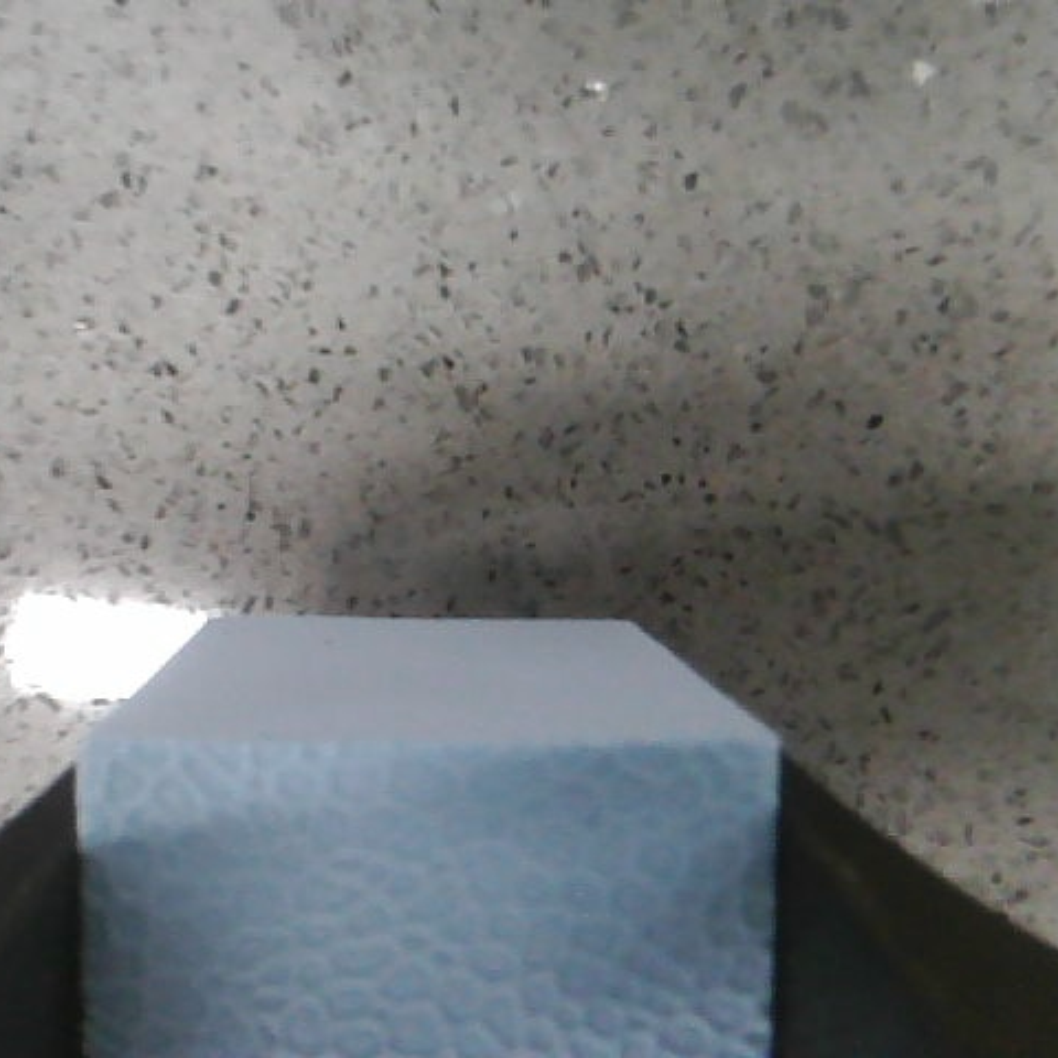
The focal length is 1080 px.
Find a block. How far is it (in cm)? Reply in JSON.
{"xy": [426, 838], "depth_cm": 9.2}
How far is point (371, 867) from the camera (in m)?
0.092
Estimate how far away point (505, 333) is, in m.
0.169
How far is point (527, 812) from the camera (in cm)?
9.2
